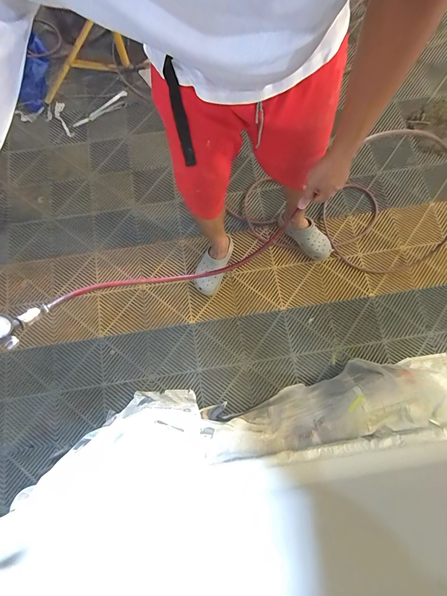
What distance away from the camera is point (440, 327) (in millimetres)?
1220

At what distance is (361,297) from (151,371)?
0.96 m

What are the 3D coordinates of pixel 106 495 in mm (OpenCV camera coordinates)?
(-290, 490, 712)

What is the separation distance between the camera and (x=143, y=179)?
1.39m

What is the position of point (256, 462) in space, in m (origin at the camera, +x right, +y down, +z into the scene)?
(0.089, 0.439, 0.768)

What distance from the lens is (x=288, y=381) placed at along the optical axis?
3.882ft

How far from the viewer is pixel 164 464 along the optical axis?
78.3 centimetres

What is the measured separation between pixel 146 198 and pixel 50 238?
480mm

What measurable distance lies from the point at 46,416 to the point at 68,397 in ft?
0.36

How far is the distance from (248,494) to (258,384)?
1.672ft

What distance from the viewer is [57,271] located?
4.266ft

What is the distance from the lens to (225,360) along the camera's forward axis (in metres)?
1.21

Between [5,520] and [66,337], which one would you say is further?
[66,337]

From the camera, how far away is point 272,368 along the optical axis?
119.2 centimetres

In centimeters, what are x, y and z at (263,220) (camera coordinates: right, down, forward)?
(18.5, -36.1, 134.0)

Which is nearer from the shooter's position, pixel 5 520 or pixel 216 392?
pixel 5 520

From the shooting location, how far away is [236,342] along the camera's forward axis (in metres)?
1.23

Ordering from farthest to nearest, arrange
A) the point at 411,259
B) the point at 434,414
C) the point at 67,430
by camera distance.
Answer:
the point at 411,259 > the point at 67,430 > the point at 434,414

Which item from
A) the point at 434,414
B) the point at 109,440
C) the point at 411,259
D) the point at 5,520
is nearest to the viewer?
the point at 5,520

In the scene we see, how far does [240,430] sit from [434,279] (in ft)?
3.46

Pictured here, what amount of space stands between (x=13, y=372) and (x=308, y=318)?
1259 millimetres

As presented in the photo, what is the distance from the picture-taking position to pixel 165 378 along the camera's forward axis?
1198 millimetres
